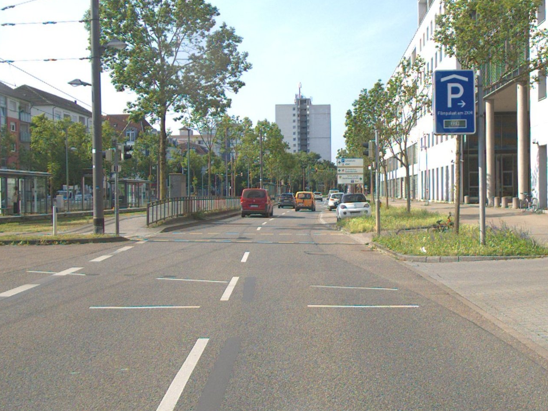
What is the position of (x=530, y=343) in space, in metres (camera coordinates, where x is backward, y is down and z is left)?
(-7.17, 1.38, -2.69)

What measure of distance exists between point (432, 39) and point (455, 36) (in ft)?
2.29

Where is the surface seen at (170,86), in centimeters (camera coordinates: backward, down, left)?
(-3092, -502, 452)

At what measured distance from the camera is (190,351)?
696cm

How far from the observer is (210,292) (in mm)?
11033

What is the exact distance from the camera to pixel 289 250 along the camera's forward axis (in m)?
19.9

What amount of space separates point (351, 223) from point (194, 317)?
1989 cm

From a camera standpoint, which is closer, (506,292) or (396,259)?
(506,292)

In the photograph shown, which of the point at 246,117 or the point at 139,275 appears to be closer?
the point at 139,275

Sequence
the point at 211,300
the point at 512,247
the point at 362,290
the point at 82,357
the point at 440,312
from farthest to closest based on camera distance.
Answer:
the point at 512,247, the point at 362,290, the point at 211,300, the point at 440,312, the point at 82,357

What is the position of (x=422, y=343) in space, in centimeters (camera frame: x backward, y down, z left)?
(-709, 136, -152)

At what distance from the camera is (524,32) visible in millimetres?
19021

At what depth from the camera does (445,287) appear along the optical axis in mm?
11780

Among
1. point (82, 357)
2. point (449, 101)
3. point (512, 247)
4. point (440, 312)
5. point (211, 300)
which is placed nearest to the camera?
point (82, 357)

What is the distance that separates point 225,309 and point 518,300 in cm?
430

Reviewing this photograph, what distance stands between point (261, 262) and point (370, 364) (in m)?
10.1

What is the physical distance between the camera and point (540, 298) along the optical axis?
1011cm

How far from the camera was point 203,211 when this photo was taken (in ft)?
125

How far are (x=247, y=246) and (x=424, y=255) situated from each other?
657 cm

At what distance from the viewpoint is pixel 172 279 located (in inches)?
510

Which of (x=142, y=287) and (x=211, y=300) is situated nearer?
(x=211, y=300)

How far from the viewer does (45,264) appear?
1593 cm

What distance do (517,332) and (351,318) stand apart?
2013 millimetres
